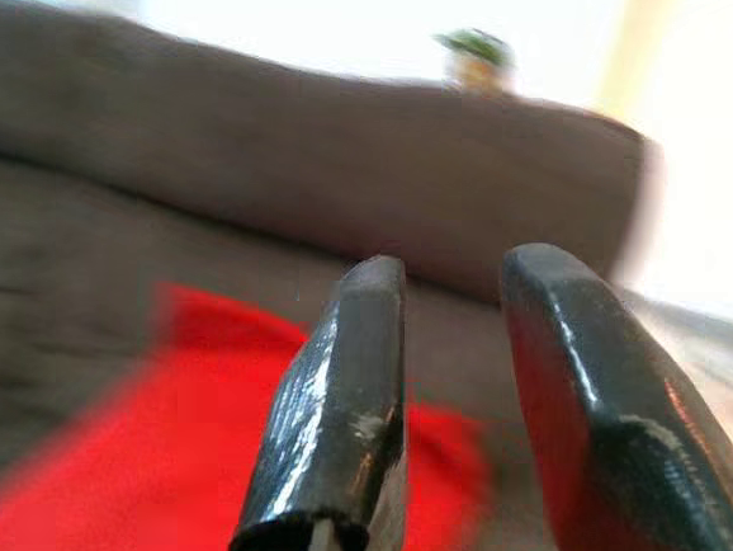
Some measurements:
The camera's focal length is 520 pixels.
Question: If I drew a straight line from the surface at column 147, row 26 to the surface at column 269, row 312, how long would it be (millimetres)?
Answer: About 468 mm

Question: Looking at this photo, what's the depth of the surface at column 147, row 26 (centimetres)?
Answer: About 72.2 cm

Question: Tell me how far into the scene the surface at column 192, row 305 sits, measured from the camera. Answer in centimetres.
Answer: About 60.0 cm

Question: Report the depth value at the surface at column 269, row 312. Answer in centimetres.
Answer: About 56.3 cm

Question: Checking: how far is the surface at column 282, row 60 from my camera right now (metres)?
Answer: About 0.583 m

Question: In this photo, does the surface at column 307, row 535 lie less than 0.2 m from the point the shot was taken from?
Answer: Yes

